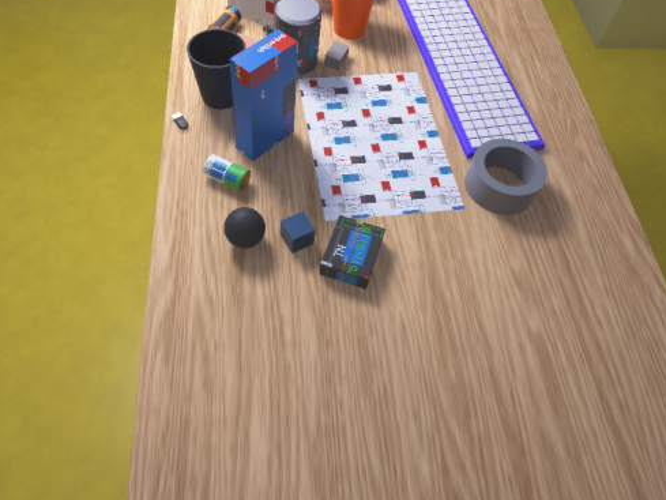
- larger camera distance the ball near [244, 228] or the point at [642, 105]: The point at [642, 105].
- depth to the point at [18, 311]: 162 cm.
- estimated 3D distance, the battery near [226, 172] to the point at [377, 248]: 24 cm.
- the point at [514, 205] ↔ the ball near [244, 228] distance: 39 cm.
